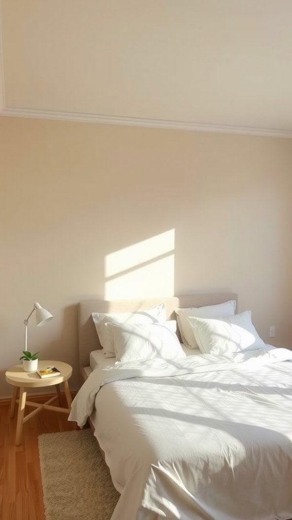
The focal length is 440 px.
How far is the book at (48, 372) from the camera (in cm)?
328.7
